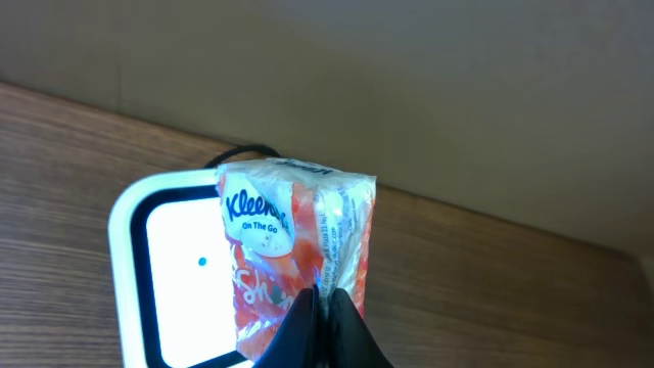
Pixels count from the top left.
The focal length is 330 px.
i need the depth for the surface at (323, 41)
194 millimeters

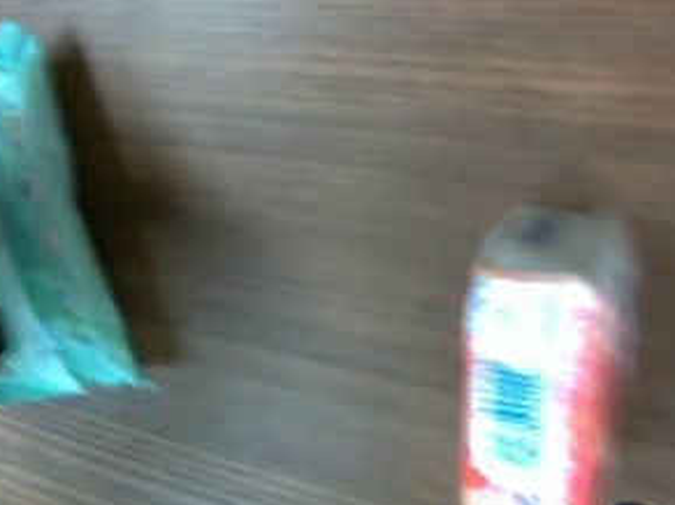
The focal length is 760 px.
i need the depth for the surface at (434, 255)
217 millimeters

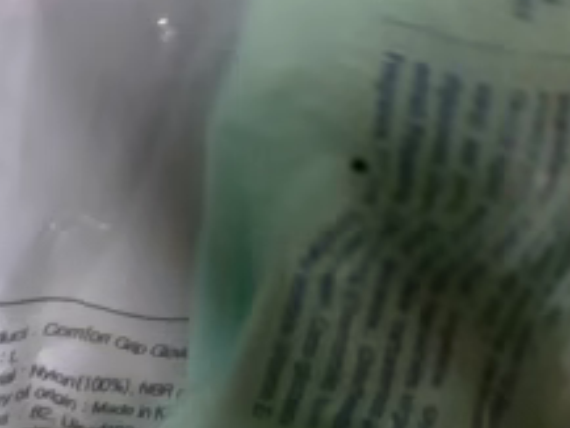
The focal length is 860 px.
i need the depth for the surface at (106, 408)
82 millimeters

